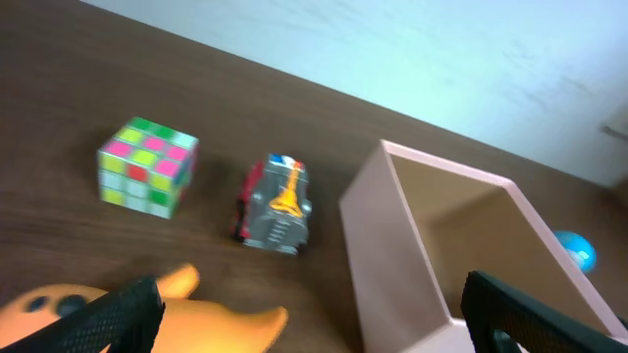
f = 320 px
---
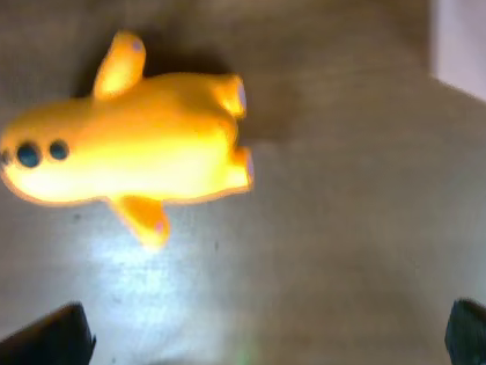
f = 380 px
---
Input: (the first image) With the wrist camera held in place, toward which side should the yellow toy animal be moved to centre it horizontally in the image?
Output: right
